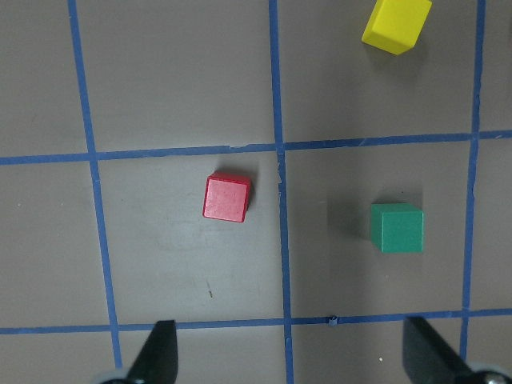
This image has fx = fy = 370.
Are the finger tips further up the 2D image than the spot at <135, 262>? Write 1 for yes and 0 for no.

0.

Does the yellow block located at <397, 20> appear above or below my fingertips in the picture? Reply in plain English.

The yellow block located at <397, 20> appears above the fingertips in the picture.

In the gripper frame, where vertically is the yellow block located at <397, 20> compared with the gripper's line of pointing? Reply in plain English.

In the eye-in-hand camera, the up/down gap between the gripper's aim and the yellow block located at <397, 20> is 21.2 cm up.

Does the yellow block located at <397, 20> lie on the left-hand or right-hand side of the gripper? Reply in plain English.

To bring the tool in line with the yellow block located at <397, 20>, nudge it right.

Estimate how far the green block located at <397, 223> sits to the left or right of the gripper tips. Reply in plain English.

In the left-right direction, the green block located at <397, 223> is displaced from the claw by 14.5 cm to the right.

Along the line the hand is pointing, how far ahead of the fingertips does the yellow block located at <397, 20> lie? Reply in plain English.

The axial distance from the jaws to the yellow block located at <397, 20> is 25.5 cm.

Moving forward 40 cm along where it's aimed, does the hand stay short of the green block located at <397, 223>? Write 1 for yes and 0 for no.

0

